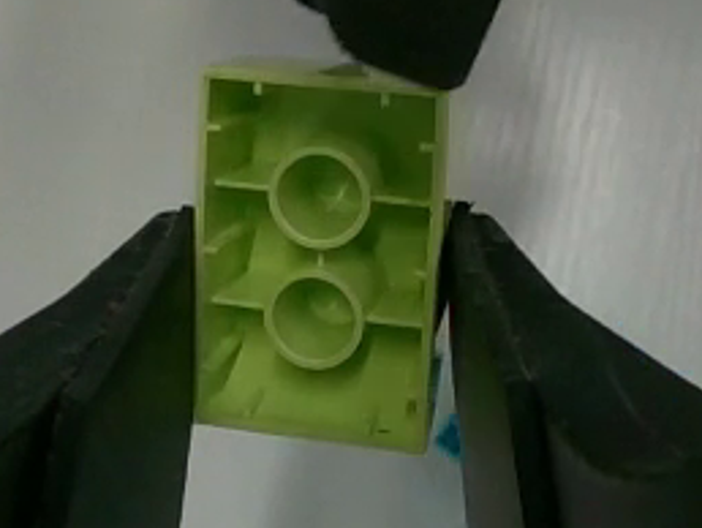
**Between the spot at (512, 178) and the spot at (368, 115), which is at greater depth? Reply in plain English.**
That would be the spot at (512, 178).

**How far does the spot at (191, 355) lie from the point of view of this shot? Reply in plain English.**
The depth is 0.136 m.

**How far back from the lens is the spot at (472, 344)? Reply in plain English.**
Looks like 0.111 m.

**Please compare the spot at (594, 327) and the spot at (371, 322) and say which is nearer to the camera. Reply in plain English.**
The spot at (594, 327) is nearer.

